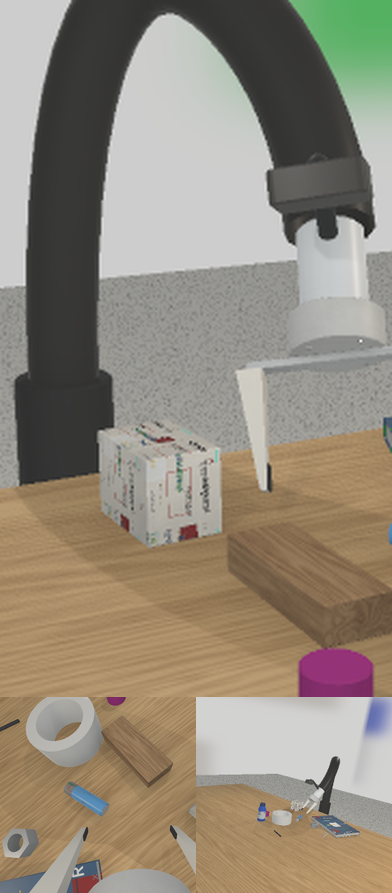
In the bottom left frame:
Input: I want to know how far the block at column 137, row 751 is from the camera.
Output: 19.9 cm.
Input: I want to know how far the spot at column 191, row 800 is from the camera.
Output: 18.2 cm.
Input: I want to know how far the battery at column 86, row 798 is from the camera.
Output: 20.7 cm.
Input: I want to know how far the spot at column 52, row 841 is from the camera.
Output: 22.8 cm.
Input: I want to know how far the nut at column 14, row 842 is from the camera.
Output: 23.7 cm.
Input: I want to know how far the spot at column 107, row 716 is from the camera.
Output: 26.3 cm.
